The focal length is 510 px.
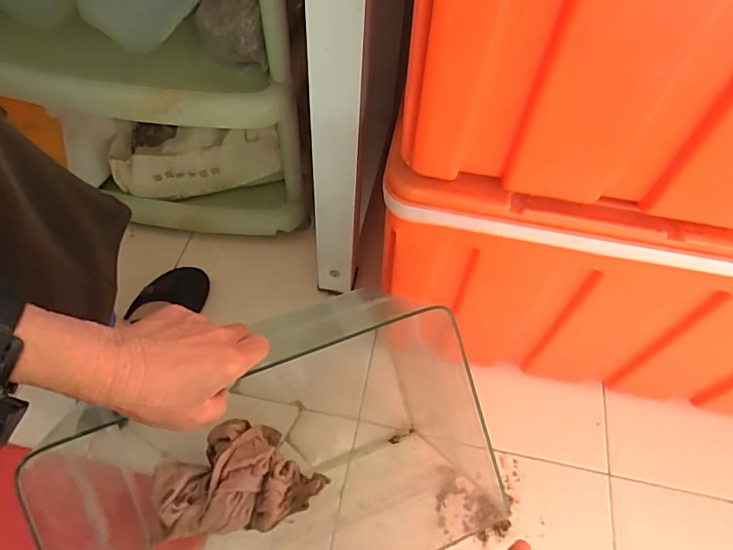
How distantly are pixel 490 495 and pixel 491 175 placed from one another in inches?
16.04

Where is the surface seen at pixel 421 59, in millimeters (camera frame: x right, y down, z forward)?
(38, -149, 346)

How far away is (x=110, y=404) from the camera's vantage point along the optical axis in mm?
317

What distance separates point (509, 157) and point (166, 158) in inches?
19.48

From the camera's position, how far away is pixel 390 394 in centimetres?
66.4

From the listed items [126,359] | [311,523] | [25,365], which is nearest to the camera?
[25,365]

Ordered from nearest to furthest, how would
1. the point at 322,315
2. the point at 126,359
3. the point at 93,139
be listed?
1. the point at 126,359
2. the point at 322,315
3. the point at 93,139

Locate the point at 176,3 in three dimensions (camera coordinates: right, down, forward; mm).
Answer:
(-212, -303, 554)

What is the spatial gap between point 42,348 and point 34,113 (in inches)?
18.10

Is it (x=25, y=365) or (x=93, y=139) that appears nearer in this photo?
(x=25, y=365)

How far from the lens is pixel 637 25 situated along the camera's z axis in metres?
0.293

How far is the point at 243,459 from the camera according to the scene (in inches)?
21.83

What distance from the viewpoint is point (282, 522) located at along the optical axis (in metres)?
0.536

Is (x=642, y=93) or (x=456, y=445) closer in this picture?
(x=642, y=93)

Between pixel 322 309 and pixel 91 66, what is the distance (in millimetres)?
448

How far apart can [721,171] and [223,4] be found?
0.506 meters

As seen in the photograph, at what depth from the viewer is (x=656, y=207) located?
1.352ft

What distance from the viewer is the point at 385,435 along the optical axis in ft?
2.140

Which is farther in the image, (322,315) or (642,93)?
(322,315)

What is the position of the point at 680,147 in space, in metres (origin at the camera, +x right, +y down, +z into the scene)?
(0.229, -0.093, 0.369)

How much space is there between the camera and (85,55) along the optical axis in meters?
0.653

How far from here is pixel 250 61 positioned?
1.934 feet

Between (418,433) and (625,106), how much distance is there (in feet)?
1.506
